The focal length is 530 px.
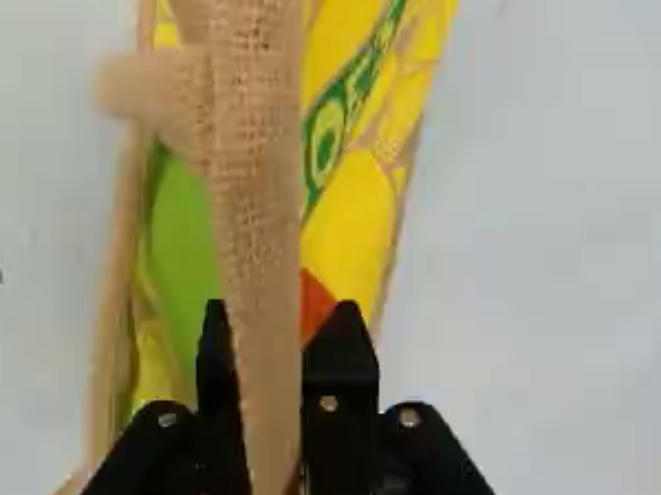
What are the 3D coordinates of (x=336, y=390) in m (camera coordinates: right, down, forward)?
(0.001, 0.037, 0.141)

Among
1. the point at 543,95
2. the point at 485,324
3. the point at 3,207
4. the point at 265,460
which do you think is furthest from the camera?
the point at 485,324

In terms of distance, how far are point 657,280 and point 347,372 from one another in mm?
500

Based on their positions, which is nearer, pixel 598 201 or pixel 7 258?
pixel 7 258

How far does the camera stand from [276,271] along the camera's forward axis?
0.339 ft

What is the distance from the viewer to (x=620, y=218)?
0.508 meters

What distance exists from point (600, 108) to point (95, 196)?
1.429ft

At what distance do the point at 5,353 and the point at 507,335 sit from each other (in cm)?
45.0

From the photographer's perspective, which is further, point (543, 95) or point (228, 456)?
point (543, 95)

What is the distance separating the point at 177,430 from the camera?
0.126 metres

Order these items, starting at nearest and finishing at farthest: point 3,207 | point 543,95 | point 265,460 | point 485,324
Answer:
point 265,460
point 3,207
point 543,95
point 485,324

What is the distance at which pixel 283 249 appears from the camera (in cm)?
10.1

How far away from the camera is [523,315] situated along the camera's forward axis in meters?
0.519

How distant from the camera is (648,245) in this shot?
0.523 metres

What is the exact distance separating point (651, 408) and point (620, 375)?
60mm

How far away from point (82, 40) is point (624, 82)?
45.2cm

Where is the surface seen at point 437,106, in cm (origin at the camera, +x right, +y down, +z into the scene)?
(8.8, -11.8, 43.9)

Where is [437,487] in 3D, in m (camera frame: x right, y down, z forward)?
(0.021, 0.049, 0.115)

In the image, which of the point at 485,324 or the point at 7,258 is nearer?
the point at 7,258

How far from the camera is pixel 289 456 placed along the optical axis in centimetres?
12.1

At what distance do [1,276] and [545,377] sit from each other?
1.659 feet

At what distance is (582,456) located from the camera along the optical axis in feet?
1.932

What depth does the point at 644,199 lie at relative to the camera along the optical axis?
0.506 meters
